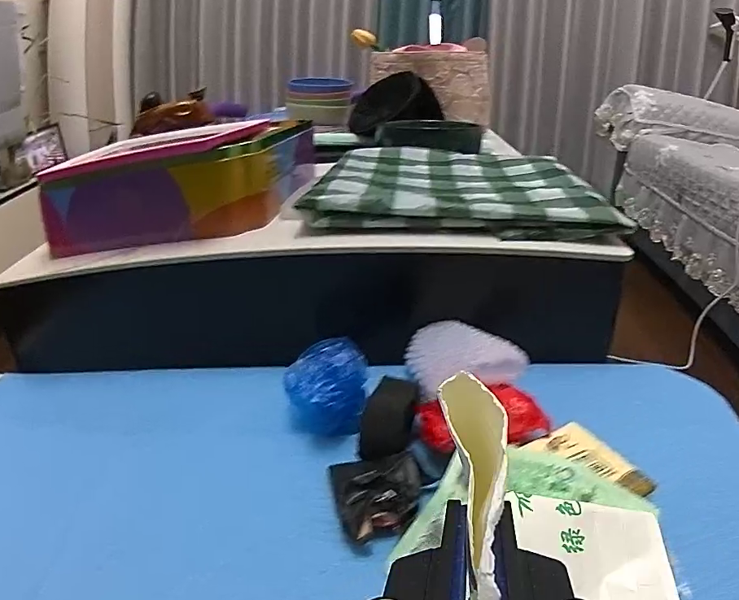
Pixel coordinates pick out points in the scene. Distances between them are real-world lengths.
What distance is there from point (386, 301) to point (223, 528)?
0.200 m

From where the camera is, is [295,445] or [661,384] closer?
[295,445]

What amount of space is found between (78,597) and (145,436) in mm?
140

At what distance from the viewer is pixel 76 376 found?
0.426m

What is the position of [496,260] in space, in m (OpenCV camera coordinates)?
(0.091, -0.030, 0.357)

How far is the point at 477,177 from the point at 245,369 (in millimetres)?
300

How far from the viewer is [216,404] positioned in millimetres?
368

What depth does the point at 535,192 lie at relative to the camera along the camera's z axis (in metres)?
0.424

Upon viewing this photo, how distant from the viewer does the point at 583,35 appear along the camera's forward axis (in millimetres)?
1825

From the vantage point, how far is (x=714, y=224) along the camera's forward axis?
96.1 cm

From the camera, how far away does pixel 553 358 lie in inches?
15.09

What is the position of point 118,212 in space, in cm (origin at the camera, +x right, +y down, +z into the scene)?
(-22.6, -8.5, 40.4)

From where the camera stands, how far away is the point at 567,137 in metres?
2.034

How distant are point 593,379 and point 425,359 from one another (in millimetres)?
142

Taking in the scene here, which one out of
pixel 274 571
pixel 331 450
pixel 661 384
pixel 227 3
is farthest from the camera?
pixel 227 3

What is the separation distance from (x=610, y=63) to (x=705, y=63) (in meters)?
0.473

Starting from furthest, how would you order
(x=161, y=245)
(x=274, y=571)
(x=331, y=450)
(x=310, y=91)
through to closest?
(x=310, y=91), (x=161, y=245), (x=331, y=450), (x=274, y=571)

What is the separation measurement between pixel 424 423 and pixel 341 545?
9.0 cm

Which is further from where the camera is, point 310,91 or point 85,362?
point 310,91

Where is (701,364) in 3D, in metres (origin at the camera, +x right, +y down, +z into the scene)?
(0.706, 0.118, 0.900)

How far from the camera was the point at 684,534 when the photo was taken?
0.219m

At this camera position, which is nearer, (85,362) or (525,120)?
(85,362)

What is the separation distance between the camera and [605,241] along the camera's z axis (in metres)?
0.365
